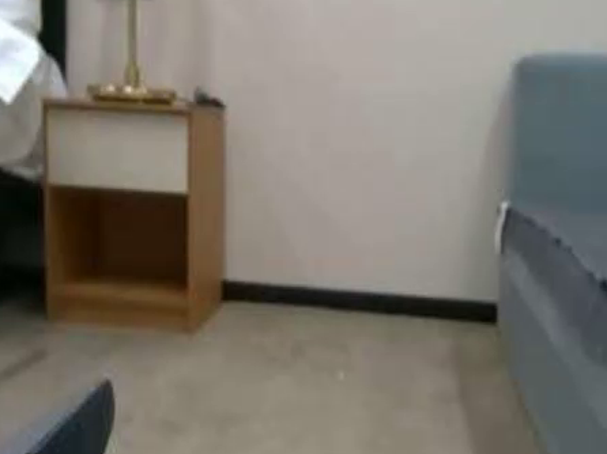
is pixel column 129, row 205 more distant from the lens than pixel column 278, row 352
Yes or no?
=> yes
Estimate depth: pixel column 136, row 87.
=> 178 centimeters
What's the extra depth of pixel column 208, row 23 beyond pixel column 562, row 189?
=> 28 centimeters
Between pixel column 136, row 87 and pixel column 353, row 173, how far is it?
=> 63 centimeters
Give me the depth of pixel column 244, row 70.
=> 200 centimeters
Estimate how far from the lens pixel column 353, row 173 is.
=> 197 centimeters
